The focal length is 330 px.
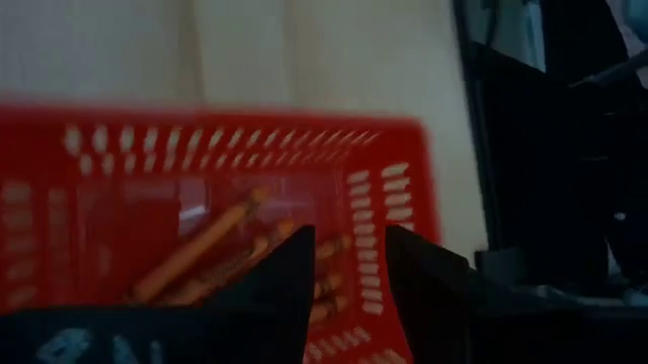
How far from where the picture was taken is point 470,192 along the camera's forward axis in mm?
249

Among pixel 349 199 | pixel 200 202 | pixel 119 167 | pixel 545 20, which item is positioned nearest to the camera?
pixel 119 167

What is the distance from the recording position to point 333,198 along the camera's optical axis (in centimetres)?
18.7

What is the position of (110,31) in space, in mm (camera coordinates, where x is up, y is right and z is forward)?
(67, -95, 143)

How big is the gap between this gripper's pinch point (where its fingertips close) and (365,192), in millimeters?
69

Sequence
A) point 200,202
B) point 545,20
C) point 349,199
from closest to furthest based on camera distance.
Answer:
1. point 200,202
2. point 349,199
3. point 545,20

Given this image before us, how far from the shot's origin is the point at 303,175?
0.180 metres

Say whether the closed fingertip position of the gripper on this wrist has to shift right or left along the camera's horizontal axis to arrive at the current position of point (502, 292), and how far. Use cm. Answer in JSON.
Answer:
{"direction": "right", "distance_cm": 2.4}

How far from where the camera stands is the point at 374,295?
0.559 ft

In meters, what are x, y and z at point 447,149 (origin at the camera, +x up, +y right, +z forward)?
(0.026, 0.089, 0.242)

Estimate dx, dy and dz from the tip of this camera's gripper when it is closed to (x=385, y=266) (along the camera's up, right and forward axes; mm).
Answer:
(-23, 20, 59)

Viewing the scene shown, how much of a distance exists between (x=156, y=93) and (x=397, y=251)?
0.421 ft

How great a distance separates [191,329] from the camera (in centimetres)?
3.4

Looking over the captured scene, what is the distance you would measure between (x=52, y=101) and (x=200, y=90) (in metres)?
0.058

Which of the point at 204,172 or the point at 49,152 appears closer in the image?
the point at 49,152

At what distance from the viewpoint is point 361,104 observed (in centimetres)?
20.7

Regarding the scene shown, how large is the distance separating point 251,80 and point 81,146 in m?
0.088

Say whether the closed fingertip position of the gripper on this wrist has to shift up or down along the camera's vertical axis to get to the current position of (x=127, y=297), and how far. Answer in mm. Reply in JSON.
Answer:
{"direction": "down", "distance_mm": 27}

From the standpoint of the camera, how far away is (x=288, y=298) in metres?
0.061

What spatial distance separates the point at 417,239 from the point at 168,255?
0.359 ft

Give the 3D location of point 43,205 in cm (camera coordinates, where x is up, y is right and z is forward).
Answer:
(-0.8, -10.7, 12.3)

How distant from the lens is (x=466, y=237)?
9.54 inches

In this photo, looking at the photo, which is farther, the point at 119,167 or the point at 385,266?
the point at 385,266

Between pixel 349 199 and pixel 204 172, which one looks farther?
pixel 349 199

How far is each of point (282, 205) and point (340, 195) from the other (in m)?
0.035

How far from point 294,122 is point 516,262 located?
0.742 ft

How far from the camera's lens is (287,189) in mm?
174
